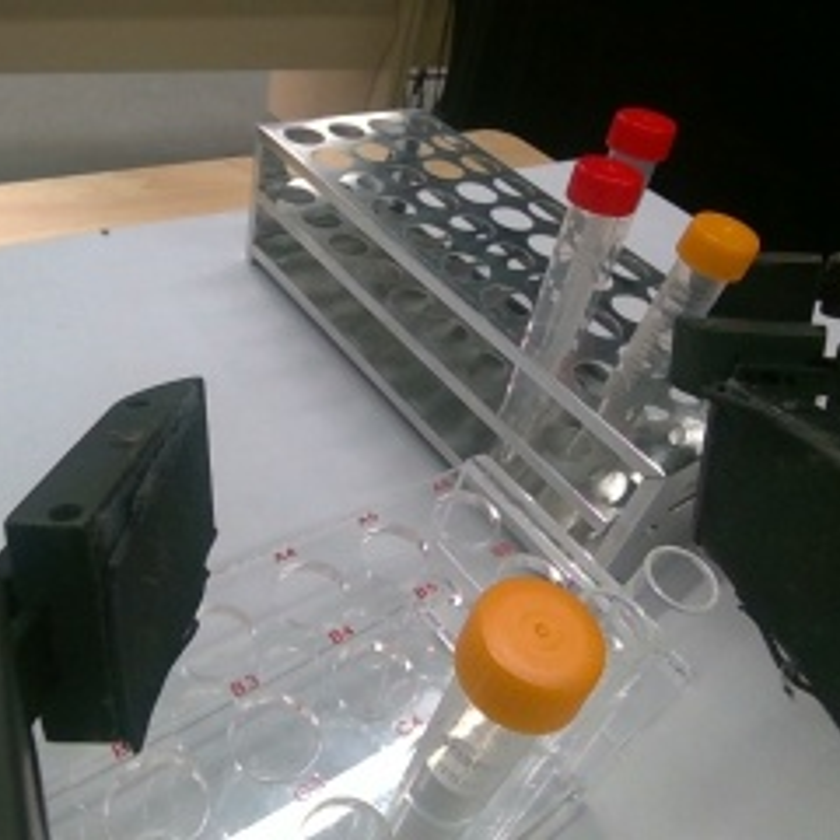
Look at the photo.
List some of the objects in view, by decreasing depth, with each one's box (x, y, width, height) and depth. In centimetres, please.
- metal test tube rack: [248, 112, 448, 466], 29.5 cm
- red-capped test tube: [606, 108, 70, 74], 25.5 cm
- red-capped test tube: [504, 154, 140, 284], 22.1 cm
- clear plastic well plate: [42, 458, 644, 382], 15.7 cm

